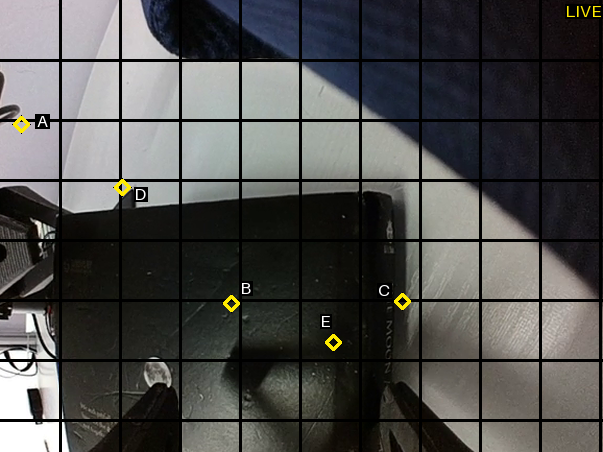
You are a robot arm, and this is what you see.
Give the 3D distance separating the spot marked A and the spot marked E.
607 millimeters
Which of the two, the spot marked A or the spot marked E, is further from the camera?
the spot marked A
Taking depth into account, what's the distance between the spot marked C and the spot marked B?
54 millimeters
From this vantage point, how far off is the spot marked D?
281 millimeters
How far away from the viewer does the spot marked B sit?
111 millimeters
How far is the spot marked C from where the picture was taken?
107 millimeters
